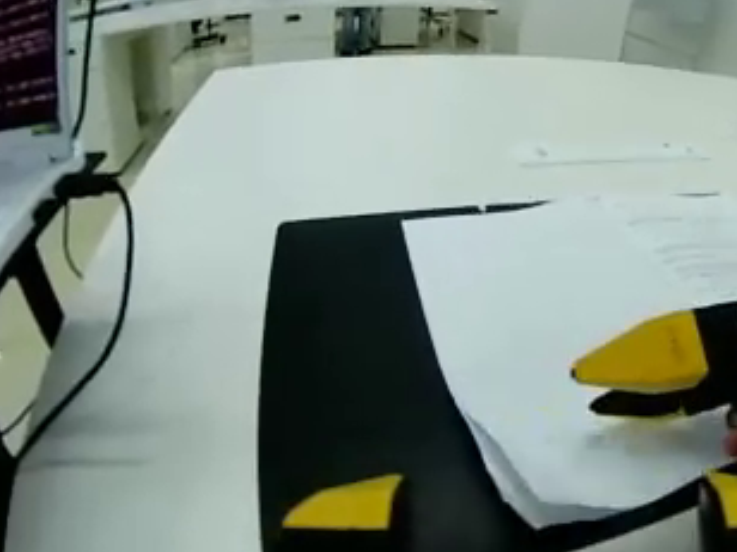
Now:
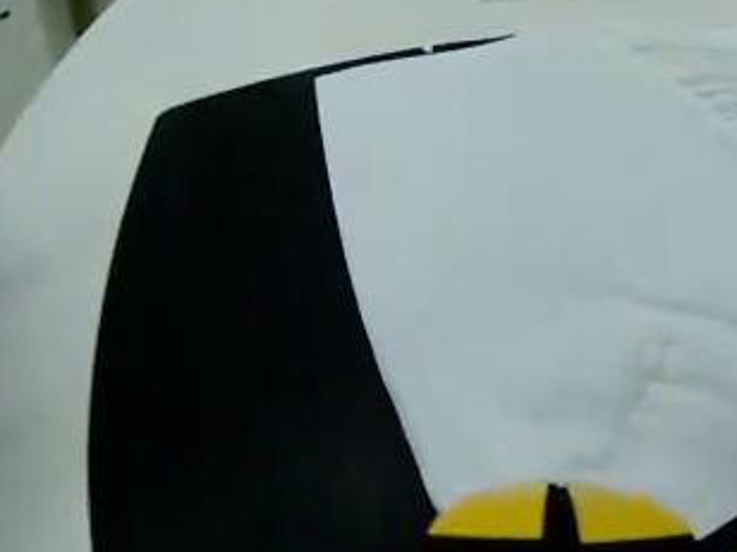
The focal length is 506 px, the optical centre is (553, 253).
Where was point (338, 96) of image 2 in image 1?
[420, 239]
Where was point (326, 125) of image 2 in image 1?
[413, 258]
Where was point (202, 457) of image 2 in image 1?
[345, 450]
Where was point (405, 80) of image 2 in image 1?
[468, 233]
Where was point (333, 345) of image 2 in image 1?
[429, 398]
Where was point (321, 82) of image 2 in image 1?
[406, 225]
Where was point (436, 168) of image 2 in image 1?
[490, 302]
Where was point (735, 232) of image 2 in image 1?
hidden
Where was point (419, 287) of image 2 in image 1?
[480, 373]
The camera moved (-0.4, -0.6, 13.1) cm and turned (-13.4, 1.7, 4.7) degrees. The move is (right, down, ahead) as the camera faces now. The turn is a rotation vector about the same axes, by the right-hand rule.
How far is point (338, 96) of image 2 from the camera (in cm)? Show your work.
In image 1: (420, 239)
Lens distortion: too large to triangulate
Depth ≈ 25.4 cm
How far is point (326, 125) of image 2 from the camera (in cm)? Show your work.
In image 1: (413, 258)
Lens distortion: too large to triangulate
Depth ≈ 23.3 cm
